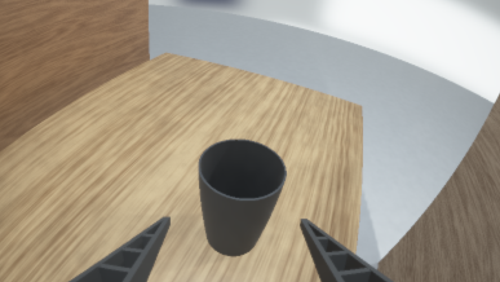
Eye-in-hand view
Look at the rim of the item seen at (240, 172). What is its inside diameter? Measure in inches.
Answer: approx. 3.0in
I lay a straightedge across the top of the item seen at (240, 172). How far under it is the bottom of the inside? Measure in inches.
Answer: approx. 4.2in
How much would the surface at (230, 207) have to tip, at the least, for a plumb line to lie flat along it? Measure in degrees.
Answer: approx. 2°
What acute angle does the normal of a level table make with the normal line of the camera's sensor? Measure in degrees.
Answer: approx. 53°
